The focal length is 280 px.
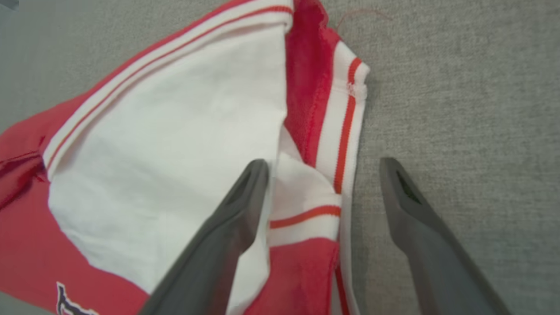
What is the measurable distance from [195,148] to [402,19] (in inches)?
4.01

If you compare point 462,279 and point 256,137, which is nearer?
point 462,279

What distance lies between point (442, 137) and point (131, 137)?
0.128 metres

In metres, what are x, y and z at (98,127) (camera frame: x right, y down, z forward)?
(-0.084, -0.014, 0.139)

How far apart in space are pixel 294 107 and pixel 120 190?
9.4 cm

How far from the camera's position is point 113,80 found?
13.7cm

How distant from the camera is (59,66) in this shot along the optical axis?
287 mm

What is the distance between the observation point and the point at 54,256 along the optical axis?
0.676 feet

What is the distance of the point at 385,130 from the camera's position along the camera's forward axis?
0.107 m

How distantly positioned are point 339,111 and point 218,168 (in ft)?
0.175

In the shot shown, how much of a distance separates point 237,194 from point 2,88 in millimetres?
465

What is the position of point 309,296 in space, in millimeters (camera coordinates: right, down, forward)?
(10, 48, 100)

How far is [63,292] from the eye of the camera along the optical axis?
0.194 m

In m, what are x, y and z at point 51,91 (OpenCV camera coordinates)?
(-0.217, -0.063, 0.282)

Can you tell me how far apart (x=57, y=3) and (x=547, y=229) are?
0.482 m

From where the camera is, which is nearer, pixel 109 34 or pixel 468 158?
pixel 468 158

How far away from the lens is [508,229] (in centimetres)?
8.2

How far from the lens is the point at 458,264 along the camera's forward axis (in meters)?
0.061

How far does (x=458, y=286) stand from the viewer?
58mm

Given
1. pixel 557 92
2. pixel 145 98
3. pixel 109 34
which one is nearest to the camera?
pixel 557 92

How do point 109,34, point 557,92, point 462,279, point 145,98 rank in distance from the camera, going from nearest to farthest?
point 462,279
point 557,92
point 145,98
point 109,34

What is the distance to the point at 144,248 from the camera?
138 millimetres

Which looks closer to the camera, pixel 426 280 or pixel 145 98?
pixel 426 280
